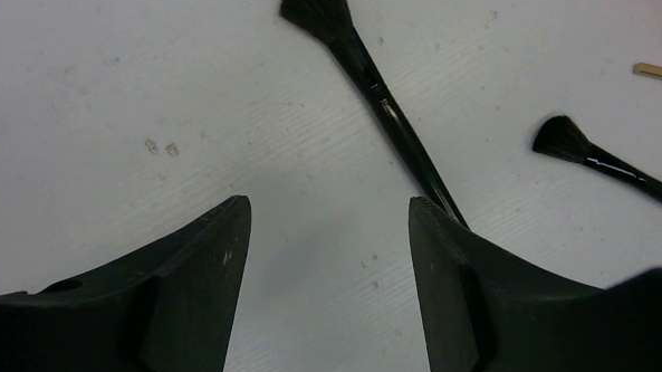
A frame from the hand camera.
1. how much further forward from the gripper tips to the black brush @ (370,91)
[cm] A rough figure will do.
Approximately 10 cm
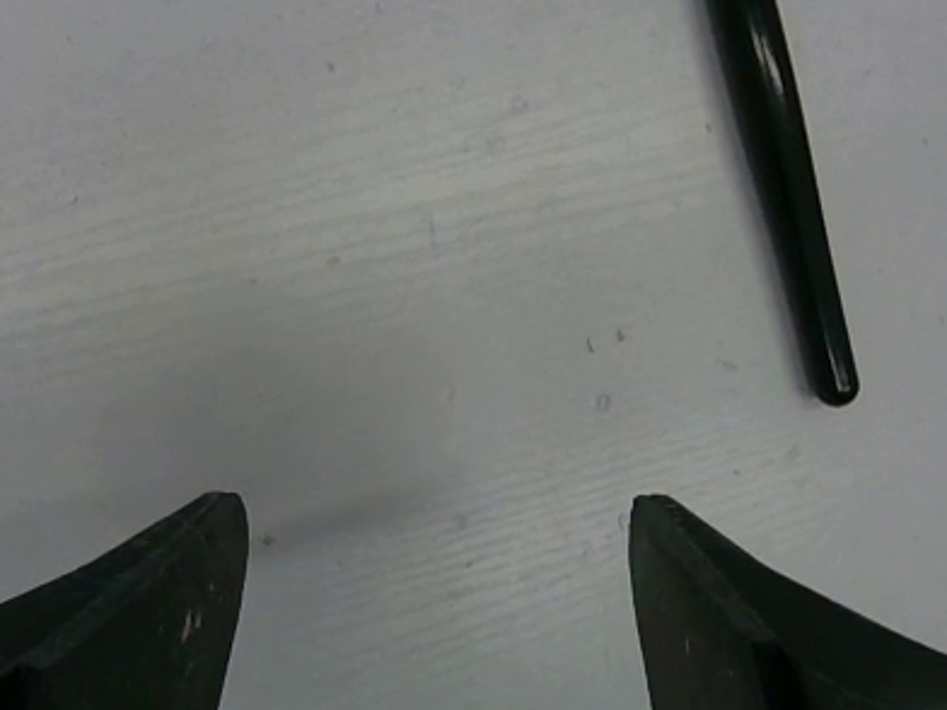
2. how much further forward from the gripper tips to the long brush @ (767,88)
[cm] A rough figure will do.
Approximately 12 cm
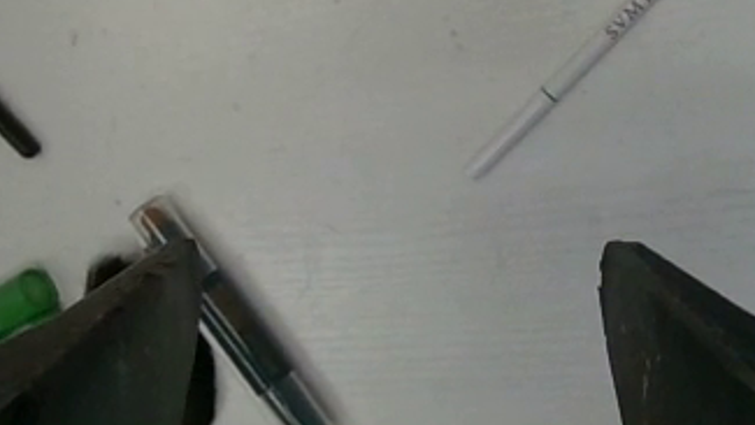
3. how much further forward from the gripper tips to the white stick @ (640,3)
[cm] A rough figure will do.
Approximately 14 cm
